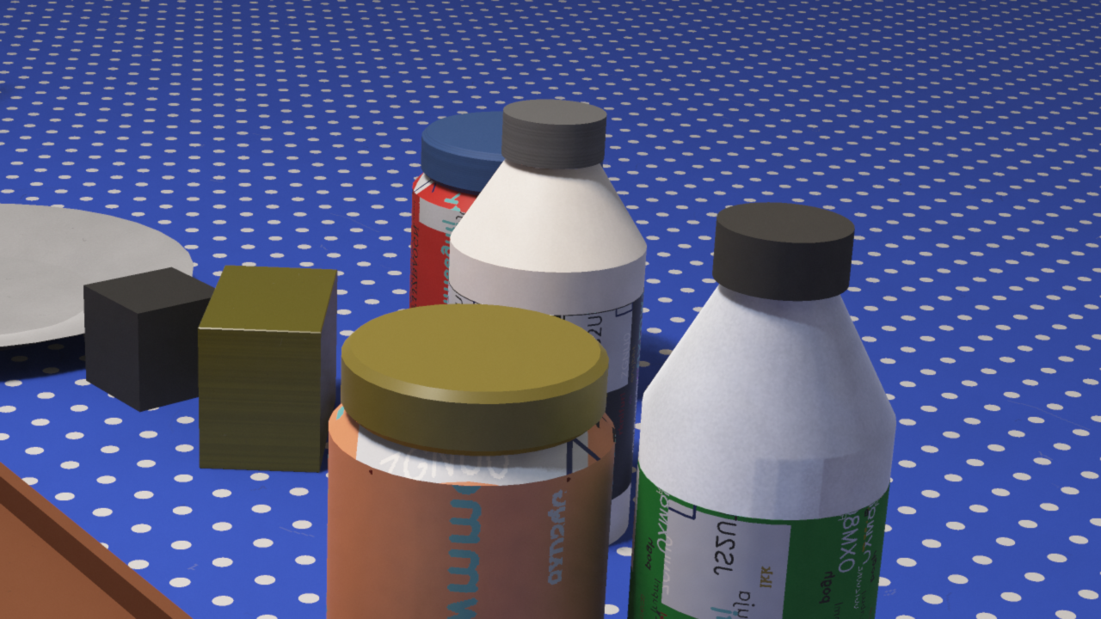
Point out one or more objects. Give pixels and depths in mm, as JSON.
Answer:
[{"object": "cube", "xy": [144, 336], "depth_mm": 685}, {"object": "block", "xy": [267, 369], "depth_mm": 640}]

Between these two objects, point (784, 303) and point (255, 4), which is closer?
point (784, 303)

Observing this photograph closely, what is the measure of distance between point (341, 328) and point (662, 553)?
35.0 centimetres

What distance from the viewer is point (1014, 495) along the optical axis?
0.662 metres

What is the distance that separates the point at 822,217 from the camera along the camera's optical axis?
0.446 m

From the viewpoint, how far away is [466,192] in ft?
2.197

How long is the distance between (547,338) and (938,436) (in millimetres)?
276

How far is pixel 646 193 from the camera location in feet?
3.209

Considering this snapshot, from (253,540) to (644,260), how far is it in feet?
0.469

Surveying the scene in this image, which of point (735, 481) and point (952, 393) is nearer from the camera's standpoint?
point (735, 481)

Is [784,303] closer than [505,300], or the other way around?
[784,303]

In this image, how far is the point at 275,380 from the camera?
25.26 inches

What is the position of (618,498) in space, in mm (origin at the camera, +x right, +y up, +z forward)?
(21, -57, 611)

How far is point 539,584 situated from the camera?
1.478 feet

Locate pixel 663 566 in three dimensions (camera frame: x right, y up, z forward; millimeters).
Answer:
(25, -57, 450)

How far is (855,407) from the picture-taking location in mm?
437

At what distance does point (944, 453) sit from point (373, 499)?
0.985ft

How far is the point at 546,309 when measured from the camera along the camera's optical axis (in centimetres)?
57.7
